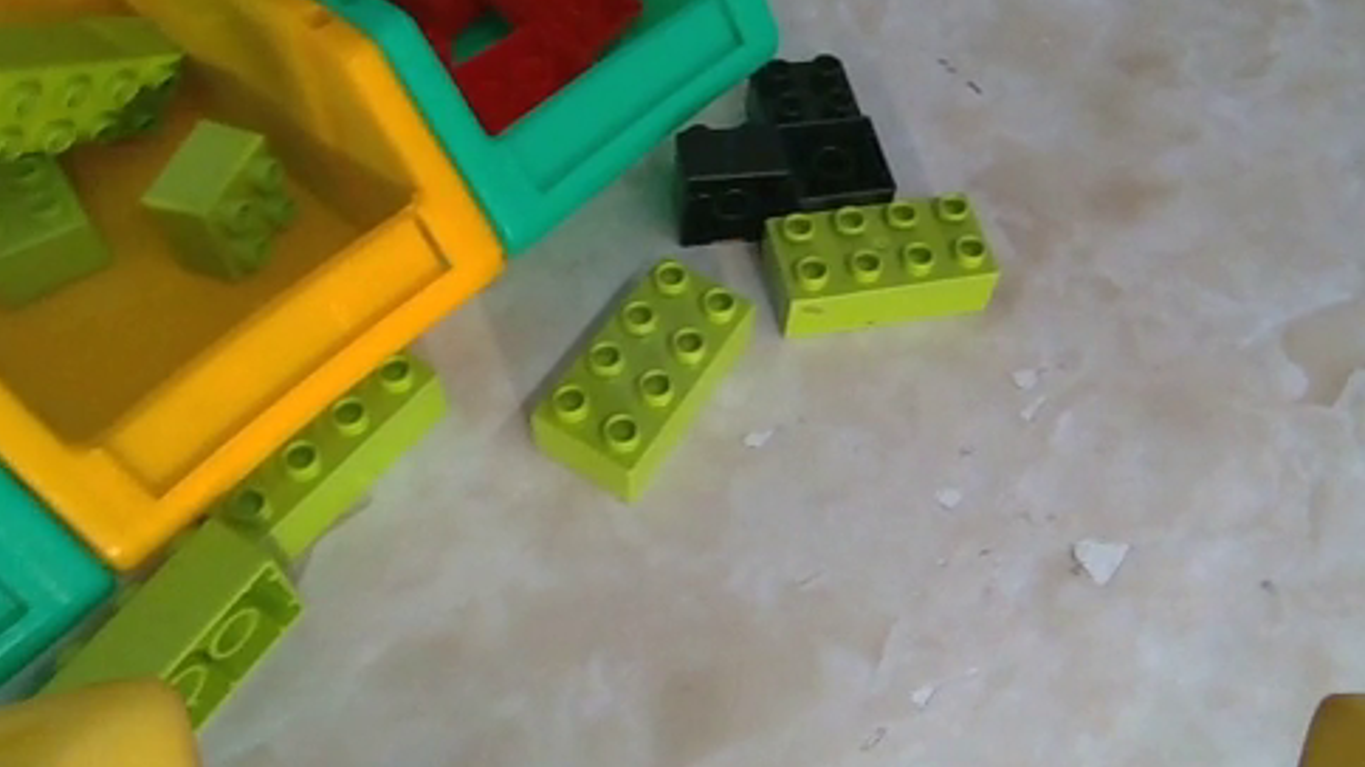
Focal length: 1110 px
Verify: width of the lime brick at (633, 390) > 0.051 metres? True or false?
False

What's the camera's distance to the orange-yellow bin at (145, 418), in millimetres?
247 millimetres

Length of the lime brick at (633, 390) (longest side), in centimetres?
6.3 centimetres

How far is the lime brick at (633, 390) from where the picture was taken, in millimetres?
294 millimetres

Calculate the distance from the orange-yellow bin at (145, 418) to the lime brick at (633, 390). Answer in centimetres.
11.5 centimetres

